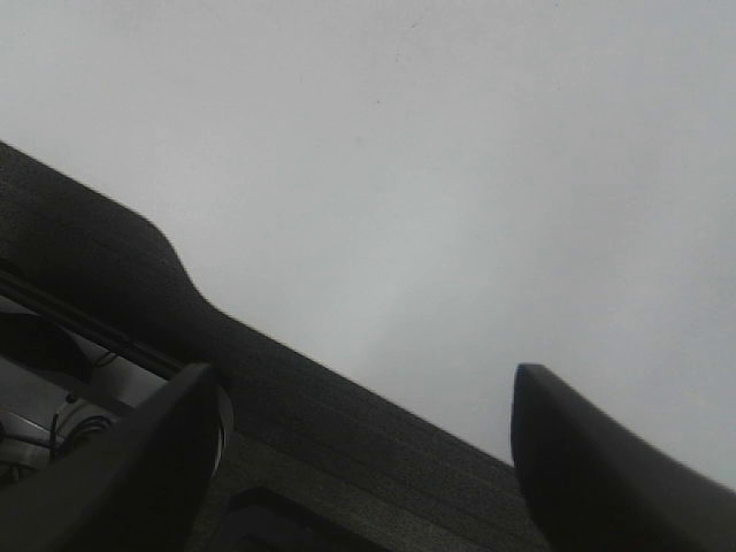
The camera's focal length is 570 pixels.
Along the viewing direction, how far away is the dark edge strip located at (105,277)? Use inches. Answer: about 41.9 inches
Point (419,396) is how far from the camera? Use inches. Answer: about 12.1 inches
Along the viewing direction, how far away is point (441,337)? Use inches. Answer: about 12.2 inches
